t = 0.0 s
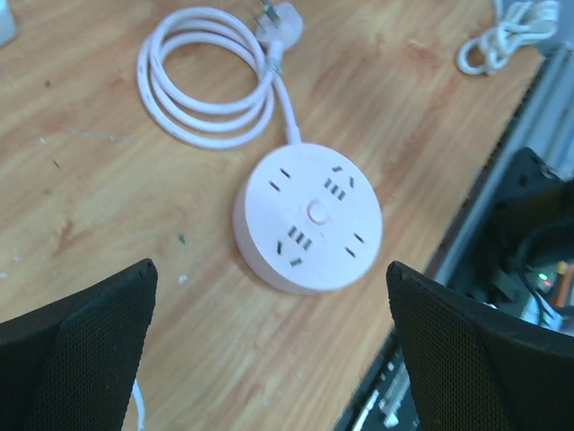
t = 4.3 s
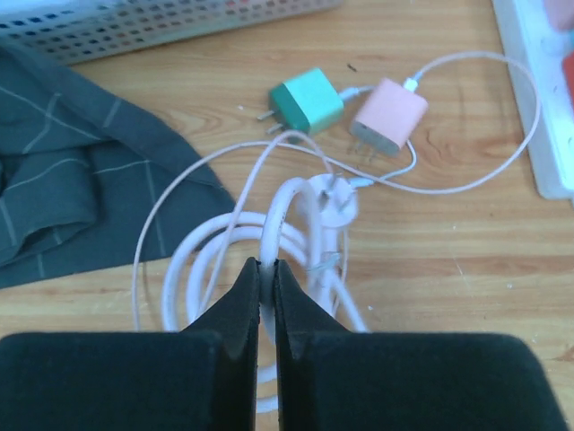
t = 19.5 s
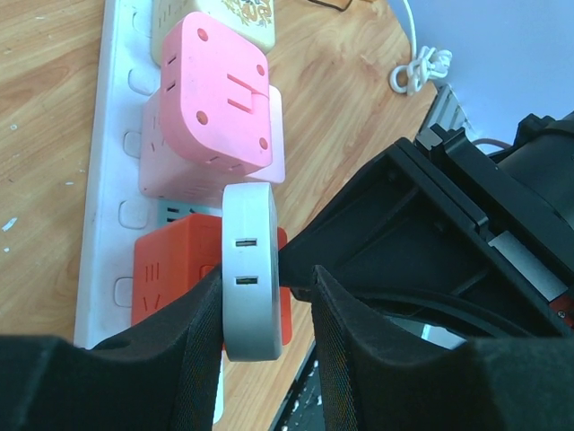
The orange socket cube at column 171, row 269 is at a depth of 6.6 inches.
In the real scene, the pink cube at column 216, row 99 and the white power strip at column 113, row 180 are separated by 3.1 inches, point to point.
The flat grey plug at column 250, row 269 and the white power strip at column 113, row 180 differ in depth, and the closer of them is the flat grey plug.
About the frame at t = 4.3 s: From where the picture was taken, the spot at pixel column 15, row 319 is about 10.3 inches away.
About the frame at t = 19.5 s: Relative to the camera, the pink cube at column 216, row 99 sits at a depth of 6.5 inches.
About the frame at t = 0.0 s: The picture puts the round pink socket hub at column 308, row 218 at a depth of 9.9 inches.
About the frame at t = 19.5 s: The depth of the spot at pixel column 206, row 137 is 6.1 inches.
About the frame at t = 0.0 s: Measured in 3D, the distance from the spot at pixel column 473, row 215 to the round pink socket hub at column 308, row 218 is 7.1 inches.
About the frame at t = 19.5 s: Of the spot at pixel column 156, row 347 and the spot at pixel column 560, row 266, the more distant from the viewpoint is the spot at pixel column 560, row 266.
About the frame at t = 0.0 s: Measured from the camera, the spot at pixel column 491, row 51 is 15.3 inches away.
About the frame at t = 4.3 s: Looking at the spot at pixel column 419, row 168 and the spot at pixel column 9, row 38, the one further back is the spot at pixel column 419, row 168.
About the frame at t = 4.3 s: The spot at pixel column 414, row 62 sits 13.0 inches from the camera.
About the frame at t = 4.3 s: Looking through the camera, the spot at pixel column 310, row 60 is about 12.9 inches away.
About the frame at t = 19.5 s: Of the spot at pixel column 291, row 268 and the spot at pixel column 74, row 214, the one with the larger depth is the spot at pixel column 74, row 214.
